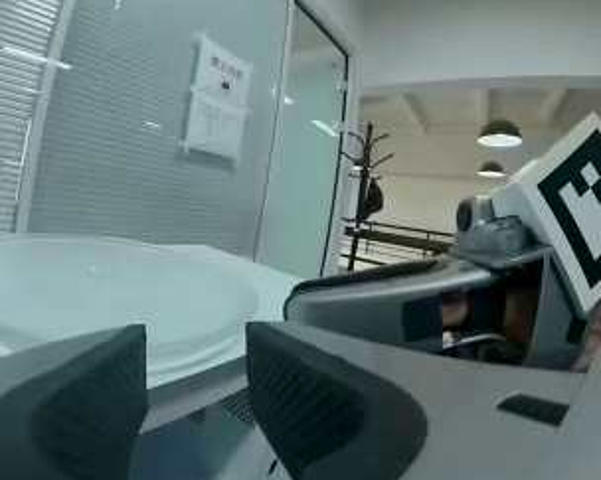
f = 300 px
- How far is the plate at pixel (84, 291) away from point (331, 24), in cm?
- About 216.9 centimetres.
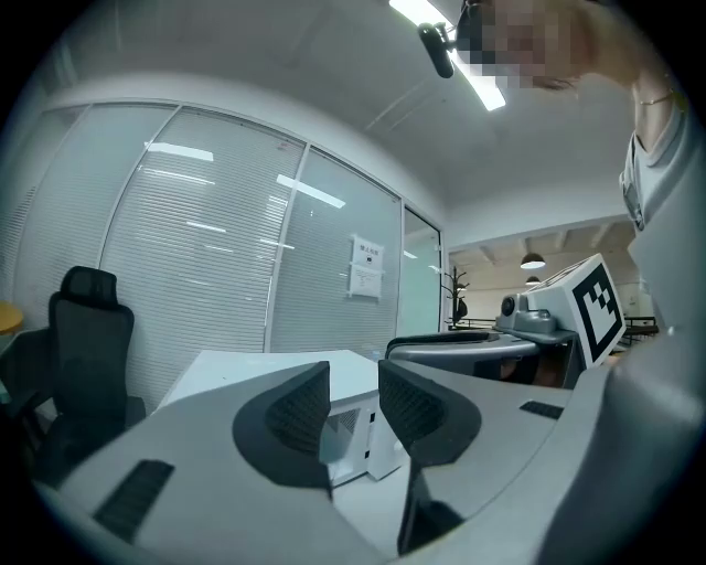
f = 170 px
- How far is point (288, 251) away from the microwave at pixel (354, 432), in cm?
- About 94.4 centimetres.
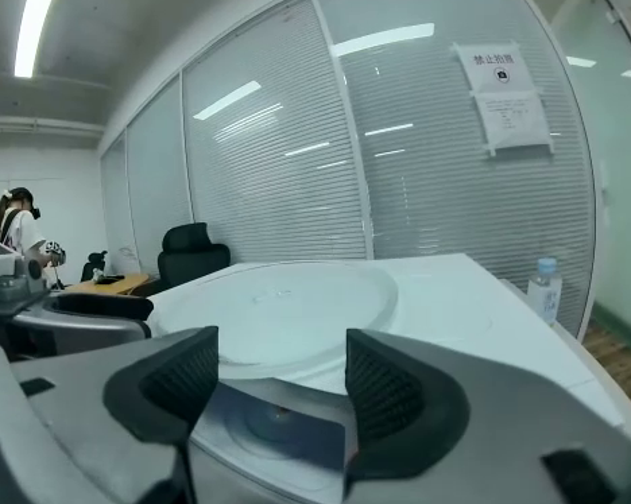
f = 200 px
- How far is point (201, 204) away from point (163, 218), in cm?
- About 48.8 centimetres.
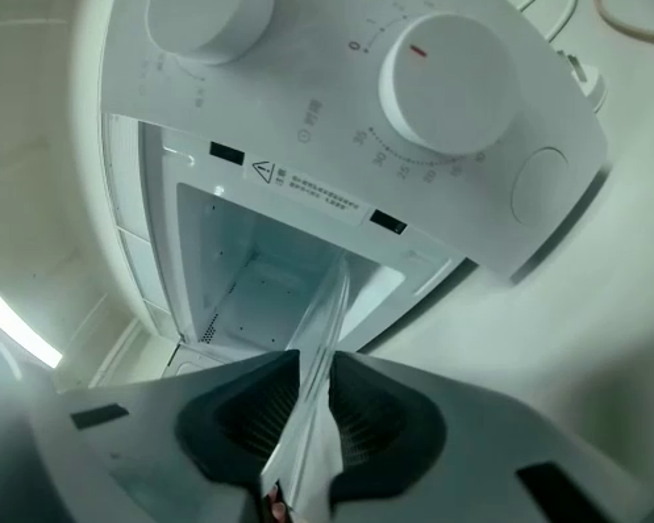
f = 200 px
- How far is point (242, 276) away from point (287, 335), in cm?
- About 16.0 centimetres.
